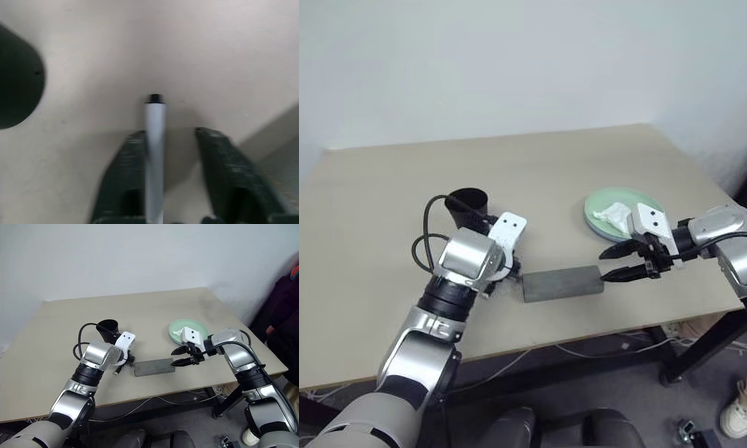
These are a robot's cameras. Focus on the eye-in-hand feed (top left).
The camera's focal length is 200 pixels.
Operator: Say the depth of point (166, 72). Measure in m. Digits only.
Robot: 0.109
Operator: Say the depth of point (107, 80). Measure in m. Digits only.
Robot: 0.112
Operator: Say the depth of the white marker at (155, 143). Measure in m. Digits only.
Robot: 0.104
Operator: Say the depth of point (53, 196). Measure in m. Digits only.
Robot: 0.109
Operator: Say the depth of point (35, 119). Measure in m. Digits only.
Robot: 0.115
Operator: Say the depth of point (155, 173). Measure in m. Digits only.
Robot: 0.102
